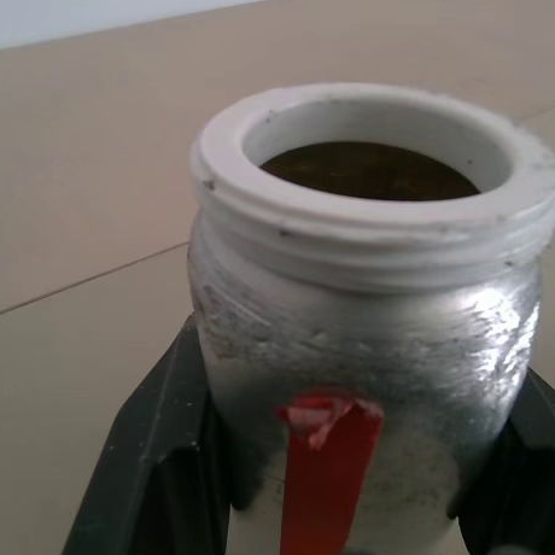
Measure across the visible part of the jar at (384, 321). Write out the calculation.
Real size ≈ 4.2 cm
Edge pixels: (197, 318), (536, 324)
Size in the image = √((536 - 197)² + (324 - 318)²) = 339 px
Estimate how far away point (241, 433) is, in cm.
6.1
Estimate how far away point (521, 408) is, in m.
0.065
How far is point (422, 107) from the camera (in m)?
0.063
